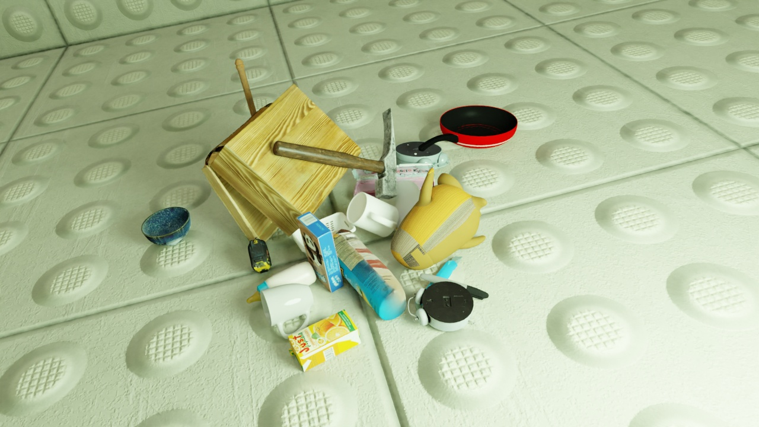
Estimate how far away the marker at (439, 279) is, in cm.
105.8
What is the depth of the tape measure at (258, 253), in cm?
117.5
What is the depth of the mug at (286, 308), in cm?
104.9
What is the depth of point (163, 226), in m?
1.268
